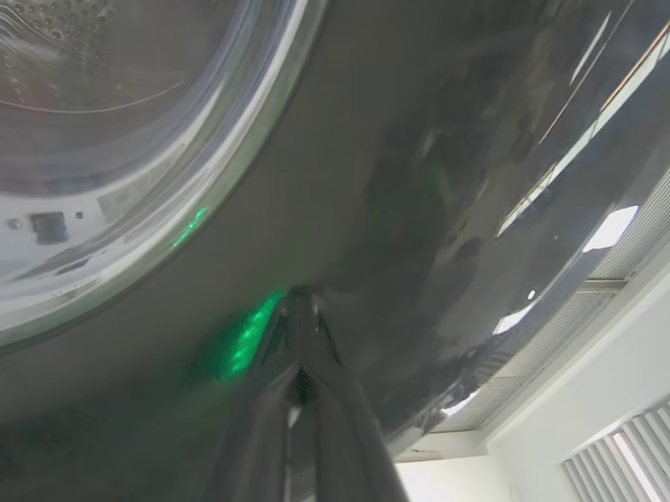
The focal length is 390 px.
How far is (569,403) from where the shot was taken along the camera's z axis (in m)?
2.342

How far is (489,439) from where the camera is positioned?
277.0cm

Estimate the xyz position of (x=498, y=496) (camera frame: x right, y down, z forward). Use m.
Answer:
(1.043, 1.565, 2.467)

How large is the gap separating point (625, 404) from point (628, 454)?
0.255 meters

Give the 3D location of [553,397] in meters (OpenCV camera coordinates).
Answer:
(1.330, 0.896, 2.432)

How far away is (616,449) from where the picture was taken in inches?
82.79

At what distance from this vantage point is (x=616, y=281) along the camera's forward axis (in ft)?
7.094

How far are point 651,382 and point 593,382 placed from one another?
0.288 meters

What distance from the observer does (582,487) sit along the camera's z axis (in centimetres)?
220.3

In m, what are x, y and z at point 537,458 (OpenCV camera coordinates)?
(1.260, 1.294, 2.449)

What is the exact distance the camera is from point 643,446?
1.998 metres

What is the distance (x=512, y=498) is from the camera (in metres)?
2.479

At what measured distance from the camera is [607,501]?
208.5cm

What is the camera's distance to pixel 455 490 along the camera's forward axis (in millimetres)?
2456

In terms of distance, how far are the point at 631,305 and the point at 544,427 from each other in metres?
0.899
